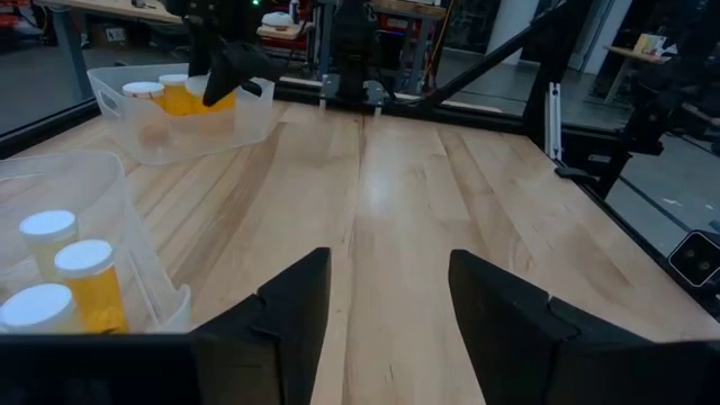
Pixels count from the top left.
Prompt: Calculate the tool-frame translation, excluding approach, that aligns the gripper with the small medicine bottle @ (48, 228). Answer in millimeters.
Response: Shift 197 mm to the left and 31 mm down.

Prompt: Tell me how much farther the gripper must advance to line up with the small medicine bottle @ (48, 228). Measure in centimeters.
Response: 10.0 cm along the approach axis.

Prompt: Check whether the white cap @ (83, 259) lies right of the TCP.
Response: no

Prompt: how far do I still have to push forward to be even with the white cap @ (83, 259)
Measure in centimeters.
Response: Something like 8.4 cm.

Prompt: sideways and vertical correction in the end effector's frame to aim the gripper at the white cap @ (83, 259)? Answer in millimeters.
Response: The sideways and vertical offset from the gripper's axis to the white cap @ (83, 259) is 168 mm to the left and 42 mm down.

